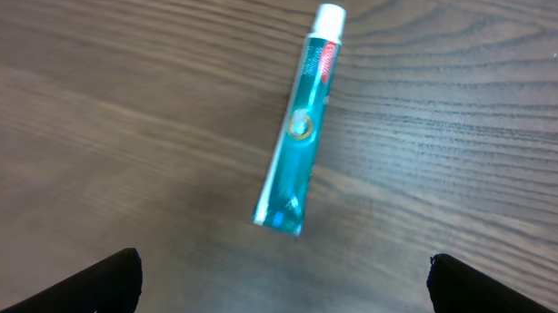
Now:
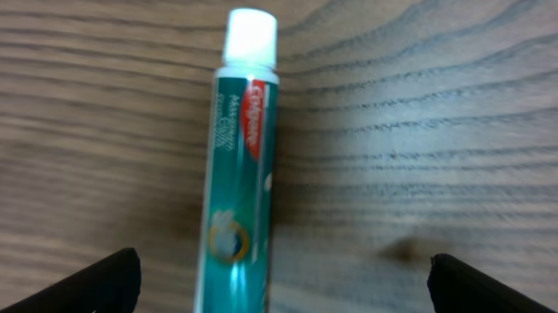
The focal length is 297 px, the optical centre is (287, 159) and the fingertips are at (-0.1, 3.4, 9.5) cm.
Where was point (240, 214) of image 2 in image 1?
[311, 111]
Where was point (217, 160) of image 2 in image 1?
[302, 80]
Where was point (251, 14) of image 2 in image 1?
[331, 6]
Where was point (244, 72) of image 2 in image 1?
[325, 36]
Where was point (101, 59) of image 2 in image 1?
[234, 20]
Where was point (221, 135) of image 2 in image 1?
[307, 67]
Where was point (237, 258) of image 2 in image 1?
[304, 136]
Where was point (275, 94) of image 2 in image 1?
[338, 52]
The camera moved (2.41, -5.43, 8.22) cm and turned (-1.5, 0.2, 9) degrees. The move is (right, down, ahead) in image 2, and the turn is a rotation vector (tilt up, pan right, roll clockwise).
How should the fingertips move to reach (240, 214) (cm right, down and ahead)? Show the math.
Match in image 1: (311, 111)
Lens distortion: small
Corrected for the turn = (311, 111) rotated by (1.5, -0.2, -9) degrees = (302, 100)
Parallax in y = 100 - 214 = -114 px
Pixels from centre = 100 - 159 = -59 px
Depth = (focal length * move down - pixels from centre * move ahead) / parallax = (297 * (-5.43) - (-59) * 8.22) / (-114) = (-1612.71 - (-484.98)) / (-114) = -1127.73 / (-114) = 9.9 cm
Right of the camera = (x - centre x) * depth / focal length = (240 - 287) * 9.9 / 297 = -1.6 cm
Down from the camera = (y - centre y) * depth / focal length = (214 - 159) * 9.9 / 297 = 1.8 cm
Offset = (right, down, depth) - fingertips = (-1.6, 1.8, 9.9) - (-0.1, 3.4, 9.5) = (-1.5, -1.6, 0.4) cm
Between the fingers? maybe
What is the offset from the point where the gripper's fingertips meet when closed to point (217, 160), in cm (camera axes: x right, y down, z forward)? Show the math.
Match in image 1: (302, 80)
Lens distortion: small
Corrected for the turn = (302, 80) rotated by (1.5, -0.2, -9) degrees = (288, 70)
Parallax in y = 70 - 160 = -90 px
Pixels from centre = 70 - 159 = -89 px
Depth = (focal length * move down - pixels from centre * move ahead) / parallax = (297 * (-5.43) - (-89) * 8.22) / (-90) = (-1612.71 - (-731.58)) / (-90) = -881.13 / (-90) = 9.8 cm
Right of the camera = (x - centre x) * depth / focal length = (217 - 287) * 9.8 / 297 = -2.3 cm
Down from the camera = (y - centre y) * depth / focal length = (160 - 159) * 9.8 / 297 = 0.0 cm
Offset = (right, down, depth) - fingertips = (-2.3, 0.0, 9.8) - (-0.1, 3.4, 9.5) = (-2.2, -3.4, 0.3) cm
Between the fingers? no
